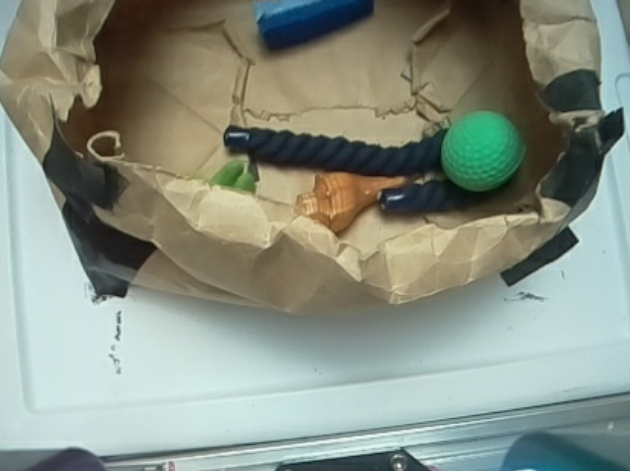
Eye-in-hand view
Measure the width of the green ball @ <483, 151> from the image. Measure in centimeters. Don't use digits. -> Four centimetres.
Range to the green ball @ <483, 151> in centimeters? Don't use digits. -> Twenty-four centimetres.
